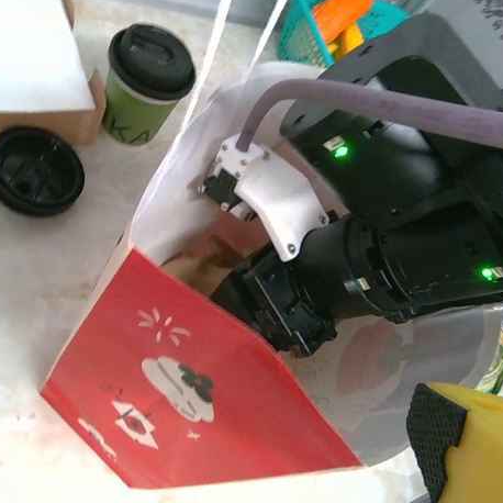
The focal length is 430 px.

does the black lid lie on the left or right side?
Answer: left
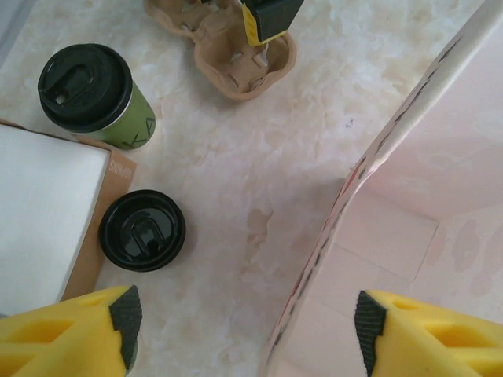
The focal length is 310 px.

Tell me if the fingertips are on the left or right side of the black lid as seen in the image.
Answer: right
